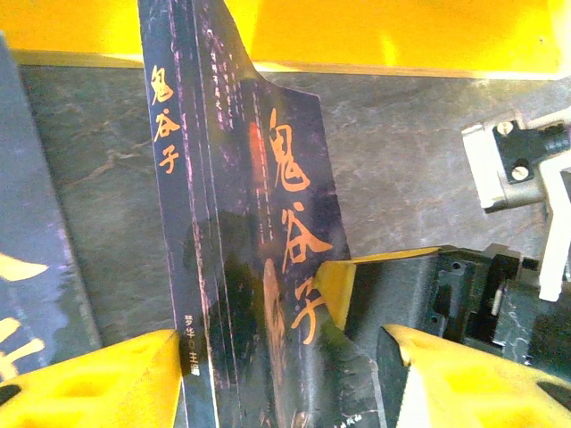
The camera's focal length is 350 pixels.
The off-center distance of the dark book located at (284,226) from the gripper centerline is 1 millimetre to the left.
Only counting the approach direction, the dark book located at (284,226) is forward of the fingertip plane by 91 millimetres.
